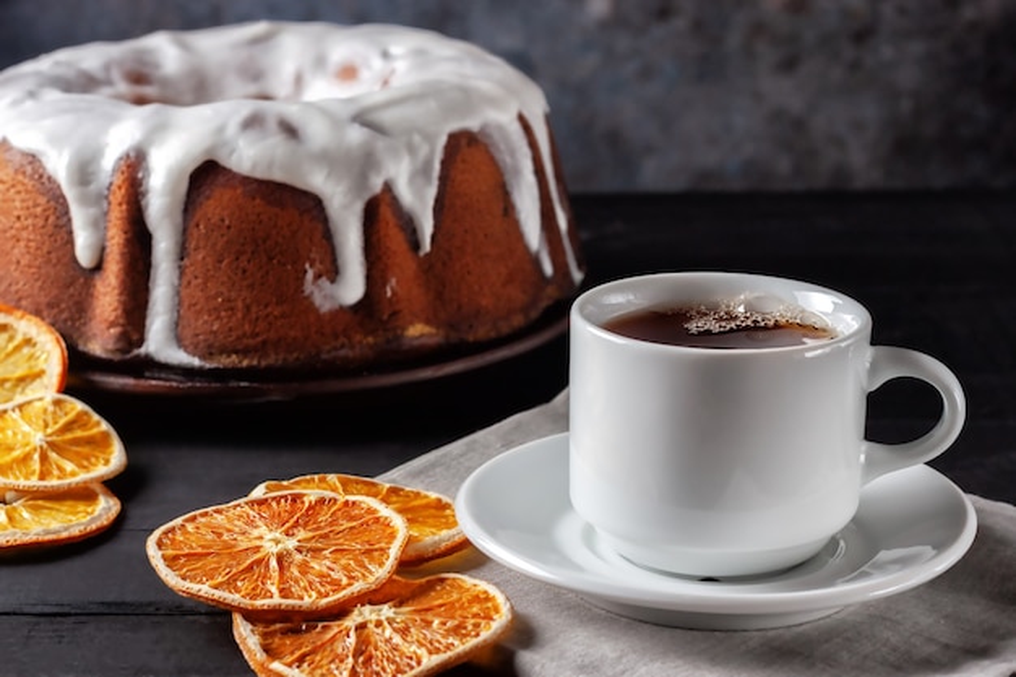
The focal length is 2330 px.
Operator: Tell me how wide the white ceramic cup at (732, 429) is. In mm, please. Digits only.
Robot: 82
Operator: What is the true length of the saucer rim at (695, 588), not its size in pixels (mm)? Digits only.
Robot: 128
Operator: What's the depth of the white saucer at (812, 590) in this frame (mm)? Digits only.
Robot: 613
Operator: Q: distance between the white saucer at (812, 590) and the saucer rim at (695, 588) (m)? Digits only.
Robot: 0.033
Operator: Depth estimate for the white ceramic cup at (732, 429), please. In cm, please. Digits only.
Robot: 62.5
